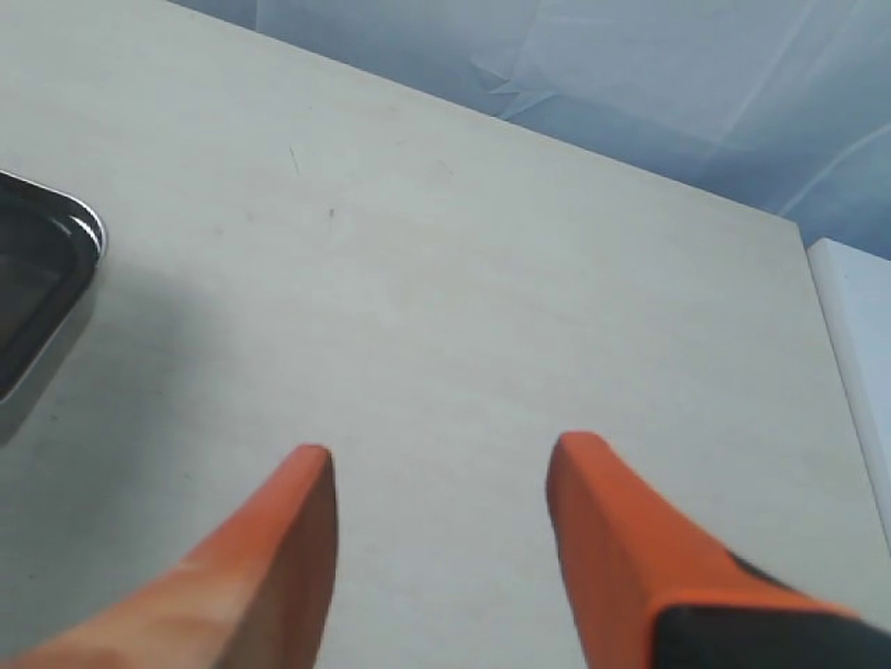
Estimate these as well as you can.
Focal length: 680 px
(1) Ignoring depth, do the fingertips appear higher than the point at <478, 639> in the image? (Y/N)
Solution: Y
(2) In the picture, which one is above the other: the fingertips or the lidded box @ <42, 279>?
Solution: the lidded box @ <42, 279>
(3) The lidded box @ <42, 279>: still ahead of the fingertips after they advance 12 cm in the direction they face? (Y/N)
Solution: Y
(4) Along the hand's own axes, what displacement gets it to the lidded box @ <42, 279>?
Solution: left 23.6 cm, down 5.5 cm, forward 29.3 cm
